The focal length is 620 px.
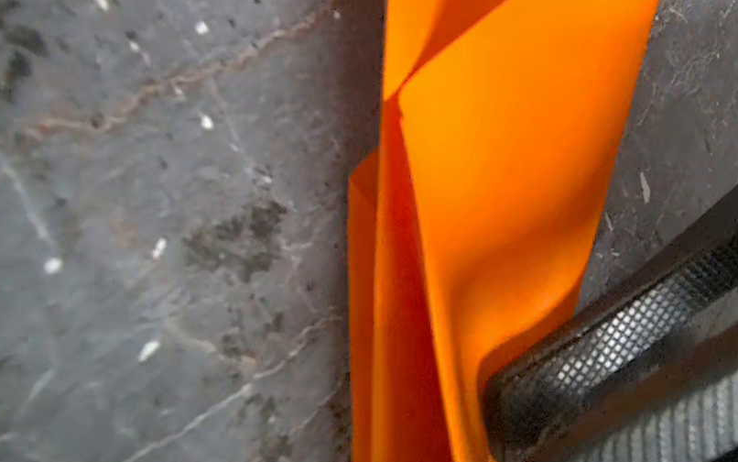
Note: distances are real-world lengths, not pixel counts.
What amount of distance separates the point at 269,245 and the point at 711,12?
154 mm

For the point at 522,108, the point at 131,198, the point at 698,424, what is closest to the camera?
the point at 698,424

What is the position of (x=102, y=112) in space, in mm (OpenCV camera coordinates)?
(-31, -13, 86)

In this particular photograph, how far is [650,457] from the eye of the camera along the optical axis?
0.07 metres

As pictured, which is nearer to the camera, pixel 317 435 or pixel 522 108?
pixel 317 435

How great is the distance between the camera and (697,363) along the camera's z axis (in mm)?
67

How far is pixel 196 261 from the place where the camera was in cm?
8.7

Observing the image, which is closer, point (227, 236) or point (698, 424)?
point (698, 424)

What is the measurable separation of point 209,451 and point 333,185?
3.9 cm

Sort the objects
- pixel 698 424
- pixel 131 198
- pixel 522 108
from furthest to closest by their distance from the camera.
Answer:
1. pixel 522 108
2. pixel 131 198
3. pixel 698 424

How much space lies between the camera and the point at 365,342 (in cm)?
9.3

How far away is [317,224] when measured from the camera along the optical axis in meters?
0.10

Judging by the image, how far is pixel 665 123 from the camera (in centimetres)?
14.7

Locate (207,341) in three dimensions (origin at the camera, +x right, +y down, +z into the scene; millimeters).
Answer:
(-19, 13, 85)

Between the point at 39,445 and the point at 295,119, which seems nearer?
the point at 39,445

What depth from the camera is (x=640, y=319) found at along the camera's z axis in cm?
9.3

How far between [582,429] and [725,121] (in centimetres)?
13.2

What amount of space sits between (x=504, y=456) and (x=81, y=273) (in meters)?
0.06

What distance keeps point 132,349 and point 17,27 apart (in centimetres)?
3.7

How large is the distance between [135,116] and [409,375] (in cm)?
4.9

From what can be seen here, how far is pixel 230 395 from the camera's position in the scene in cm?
8.5

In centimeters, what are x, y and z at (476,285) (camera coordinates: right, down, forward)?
(1.8, 0.8, 10.0)

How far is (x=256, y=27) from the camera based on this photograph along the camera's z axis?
0.10 meters
